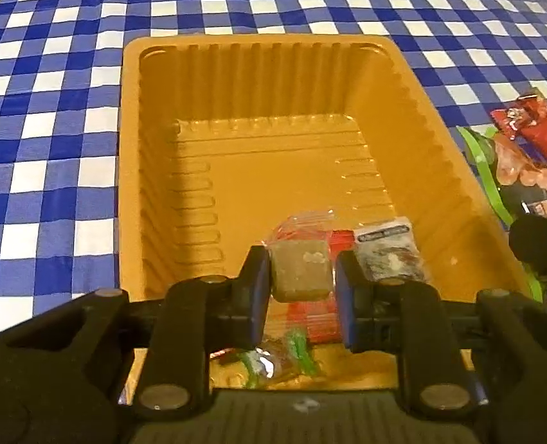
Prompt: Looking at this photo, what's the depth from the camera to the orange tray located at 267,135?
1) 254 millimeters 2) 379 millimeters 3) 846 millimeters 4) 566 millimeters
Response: 2

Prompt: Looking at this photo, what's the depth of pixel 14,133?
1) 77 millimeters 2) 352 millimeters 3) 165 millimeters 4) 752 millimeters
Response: 2

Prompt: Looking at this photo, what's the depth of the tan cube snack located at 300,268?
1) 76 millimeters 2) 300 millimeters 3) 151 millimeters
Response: 3

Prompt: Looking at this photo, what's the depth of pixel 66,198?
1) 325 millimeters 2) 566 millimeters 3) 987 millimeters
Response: 1

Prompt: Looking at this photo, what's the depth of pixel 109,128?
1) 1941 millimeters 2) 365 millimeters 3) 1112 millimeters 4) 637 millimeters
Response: 2

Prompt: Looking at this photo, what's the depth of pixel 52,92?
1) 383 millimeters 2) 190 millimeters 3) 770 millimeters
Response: 1

